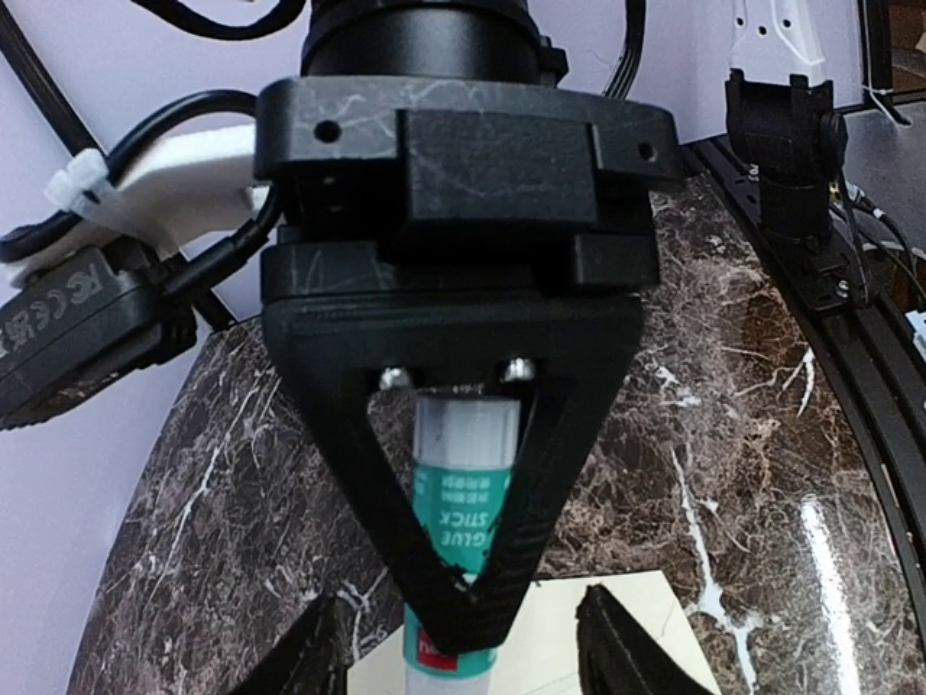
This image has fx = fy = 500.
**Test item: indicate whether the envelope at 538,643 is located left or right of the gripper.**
right

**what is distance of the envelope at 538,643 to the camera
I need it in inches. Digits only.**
9.4

